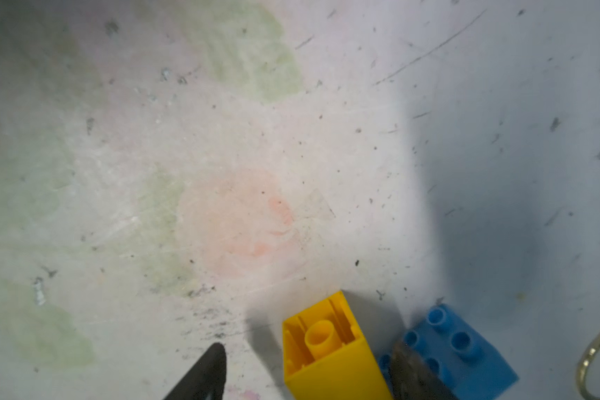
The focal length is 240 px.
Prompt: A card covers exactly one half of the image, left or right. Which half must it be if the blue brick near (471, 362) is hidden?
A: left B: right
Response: B

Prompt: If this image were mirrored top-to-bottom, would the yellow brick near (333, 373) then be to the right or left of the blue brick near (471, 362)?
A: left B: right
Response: A

